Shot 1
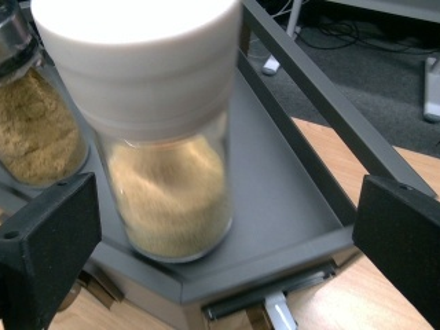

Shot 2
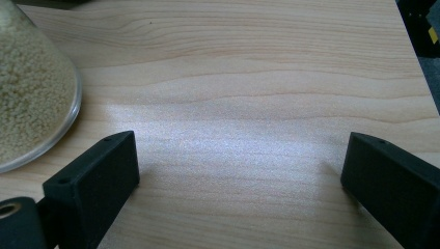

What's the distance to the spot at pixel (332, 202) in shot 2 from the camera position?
10.1 cm

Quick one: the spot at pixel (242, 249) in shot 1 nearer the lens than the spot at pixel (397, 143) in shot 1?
Yep

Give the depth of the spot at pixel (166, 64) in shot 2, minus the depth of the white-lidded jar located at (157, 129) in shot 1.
5.0 cm

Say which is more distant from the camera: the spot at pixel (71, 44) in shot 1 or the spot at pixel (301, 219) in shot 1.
The spot at pixel (301, 219) in shot 1

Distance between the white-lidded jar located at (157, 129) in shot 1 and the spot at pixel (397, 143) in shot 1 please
151.7 cm

